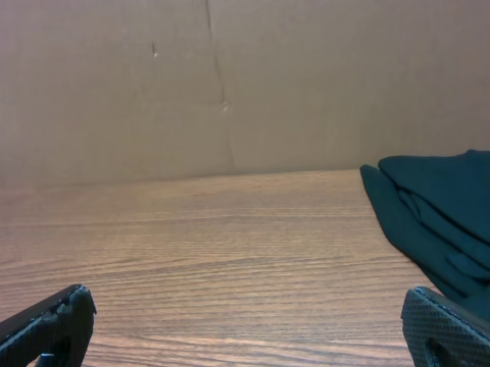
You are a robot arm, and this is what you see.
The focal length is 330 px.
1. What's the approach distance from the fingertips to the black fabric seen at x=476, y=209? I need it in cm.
29.1 cm
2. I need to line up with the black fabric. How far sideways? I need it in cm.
28.6 cm right
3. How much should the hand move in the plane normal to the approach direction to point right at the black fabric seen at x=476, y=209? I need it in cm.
28.6 cm right, then 13.1 cm down
